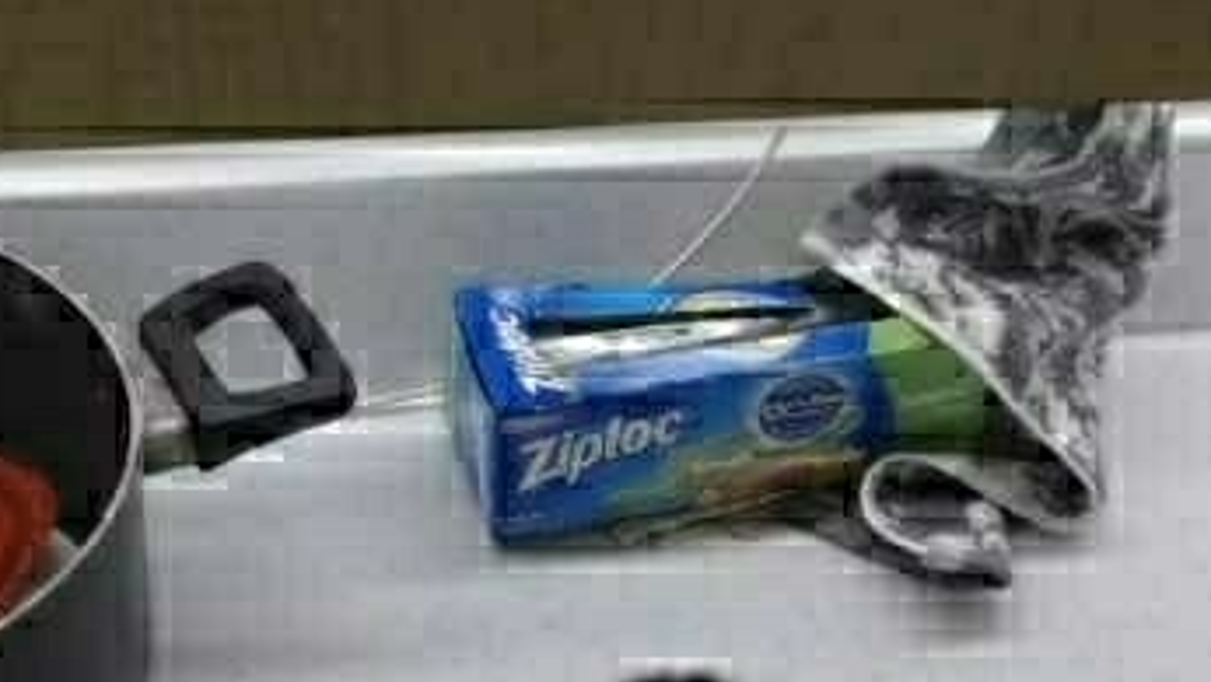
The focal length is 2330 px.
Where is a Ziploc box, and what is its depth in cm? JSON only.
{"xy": [607, 407], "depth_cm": 76.0}
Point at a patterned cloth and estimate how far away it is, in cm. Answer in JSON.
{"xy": [1020, 253], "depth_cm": 81.2}
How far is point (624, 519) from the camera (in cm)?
79.8
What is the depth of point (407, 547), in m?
0.788
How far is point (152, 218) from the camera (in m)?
0.760
